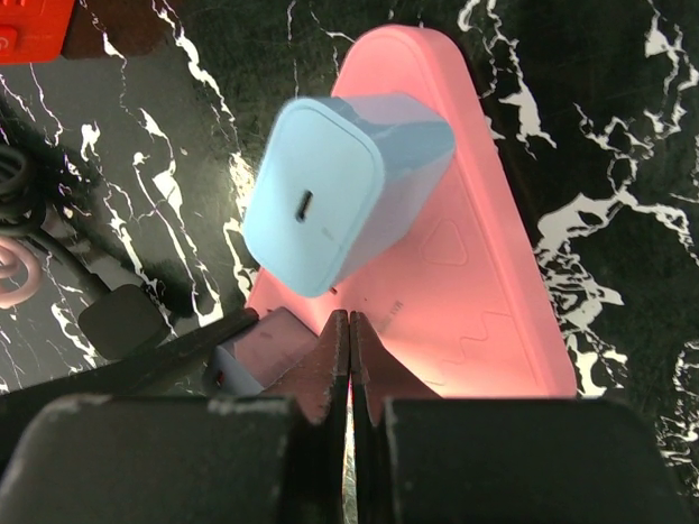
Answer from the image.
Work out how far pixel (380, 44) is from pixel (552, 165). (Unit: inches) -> 2.7 inches
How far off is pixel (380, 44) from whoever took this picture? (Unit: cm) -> 11.5 centimeters
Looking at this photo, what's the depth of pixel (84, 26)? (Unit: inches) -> 7.3 inches
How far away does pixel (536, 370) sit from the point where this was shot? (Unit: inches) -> 4.9 inches
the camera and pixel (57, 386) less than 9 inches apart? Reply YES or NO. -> YES
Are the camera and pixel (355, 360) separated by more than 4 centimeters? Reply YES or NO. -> YES
